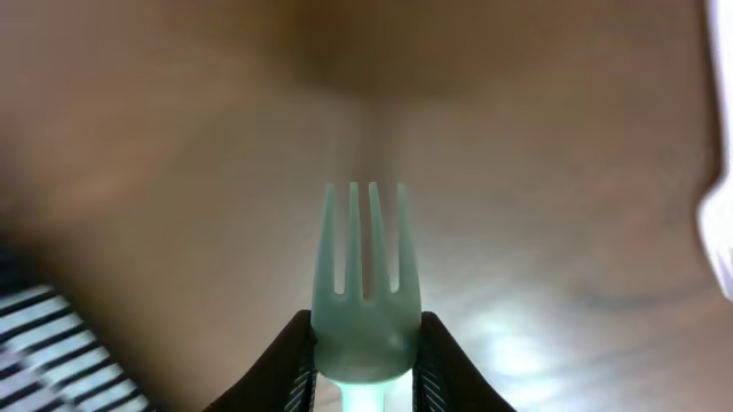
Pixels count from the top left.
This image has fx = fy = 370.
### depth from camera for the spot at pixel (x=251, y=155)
7.3 inches

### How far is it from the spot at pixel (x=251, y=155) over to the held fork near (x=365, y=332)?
5.1 inches

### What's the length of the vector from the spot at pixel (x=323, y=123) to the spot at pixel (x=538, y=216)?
4.5 inches

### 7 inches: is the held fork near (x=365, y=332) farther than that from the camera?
no

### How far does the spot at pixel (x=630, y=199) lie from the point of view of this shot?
7.0 inches

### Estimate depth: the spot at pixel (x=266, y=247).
7.8 inches

